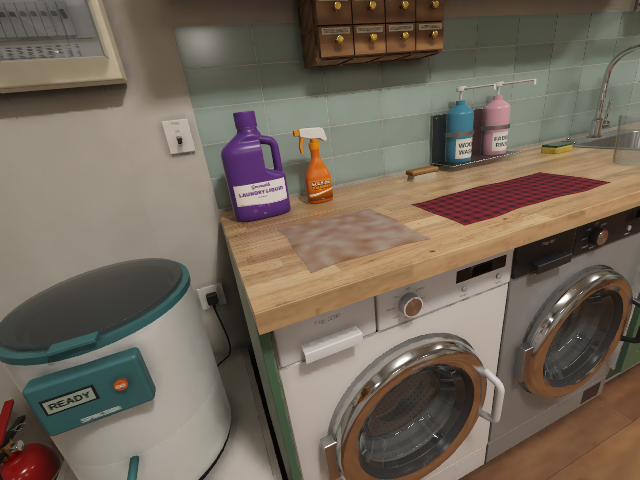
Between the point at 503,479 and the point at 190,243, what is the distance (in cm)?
127.5

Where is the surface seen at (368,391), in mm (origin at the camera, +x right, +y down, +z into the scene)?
(103, 322, 661)

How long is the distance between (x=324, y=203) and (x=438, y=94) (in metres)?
0.64

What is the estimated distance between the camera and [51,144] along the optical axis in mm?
797

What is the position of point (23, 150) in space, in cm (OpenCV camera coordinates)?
(-74.3, -22.4, 78.1)

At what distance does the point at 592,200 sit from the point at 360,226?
21.27 inches

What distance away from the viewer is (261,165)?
0.83 m

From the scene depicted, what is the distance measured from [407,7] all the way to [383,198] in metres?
0.54

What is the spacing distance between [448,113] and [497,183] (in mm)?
363

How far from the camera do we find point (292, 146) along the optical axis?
40.30 inches

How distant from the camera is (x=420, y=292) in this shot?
2.199ft

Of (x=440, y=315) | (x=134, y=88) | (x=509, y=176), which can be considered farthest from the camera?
(x=509, y=176)

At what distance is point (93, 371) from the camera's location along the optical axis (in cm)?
52.8

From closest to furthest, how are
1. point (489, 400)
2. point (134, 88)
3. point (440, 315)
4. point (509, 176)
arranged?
point (440, 315) → point (134, 88) → point (489, 400) → point (509, 176)

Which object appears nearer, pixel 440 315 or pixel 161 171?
pixel 440 315

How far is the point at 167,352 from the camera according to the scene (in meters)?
0.64

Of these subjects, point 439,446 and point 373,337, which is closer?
point 373,337

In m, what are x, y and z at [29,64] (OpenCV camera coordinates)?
(-0.636, -0.384, 0.682)

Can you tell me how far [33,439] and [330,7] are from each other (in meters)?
1.60

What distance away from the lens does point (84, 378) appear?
0.53m

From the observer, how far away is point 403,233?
0.67 meters

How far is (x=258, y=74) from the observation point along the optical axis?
92.0cm

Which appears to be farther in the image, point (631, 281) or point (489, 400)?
point (631, 281)
